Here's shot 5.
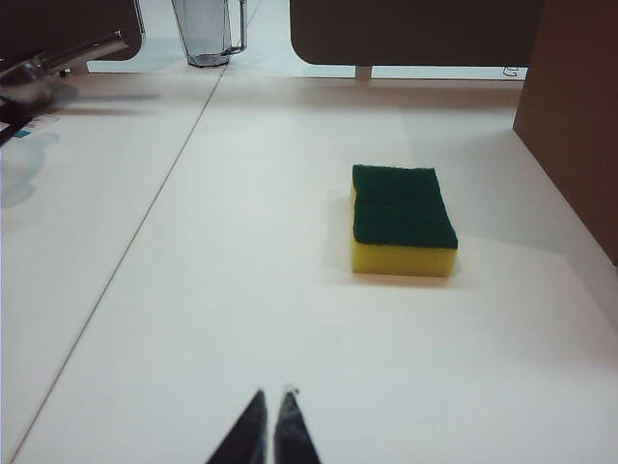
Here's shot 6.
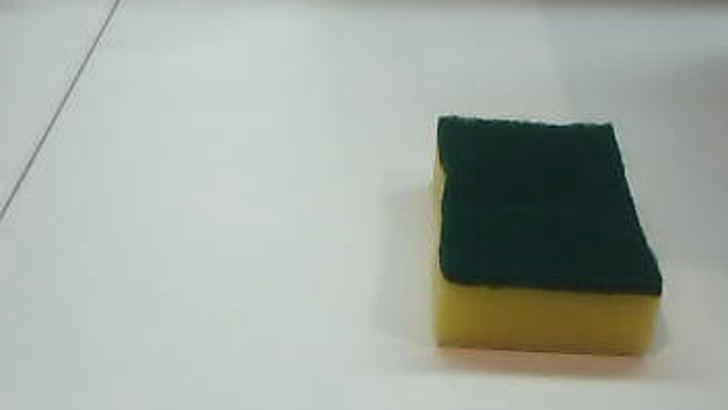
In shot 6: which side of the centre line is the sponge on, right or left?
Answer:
Right
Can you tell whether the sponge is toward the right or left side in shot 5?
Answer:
Right
